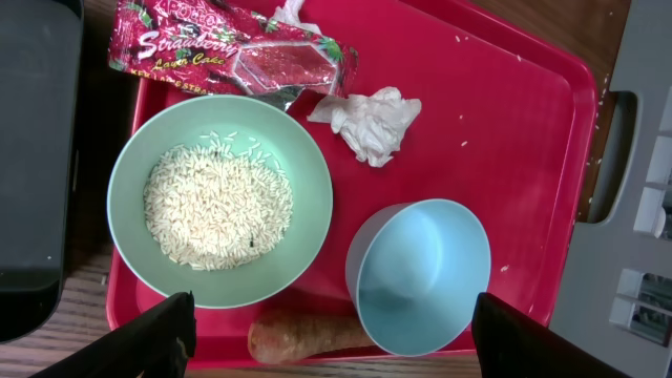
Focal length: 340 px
If the robot picked up the pale blue bowl located at x=418, y=253, would it need to carry it left or right to reach the carrot-like stick located at x=290, y=336? Answer: left
For moving the carrot-like stick located at x=290, y=336 to the pale blue bowl located at x=418, y=253, state the direction in the image: up or down. Answer: up
Would the fingertips end up beyond the carrot-like stick located at x=290, y=336 if the gripper moved forward exactly 4cm? Answer yes or no. Answer: no
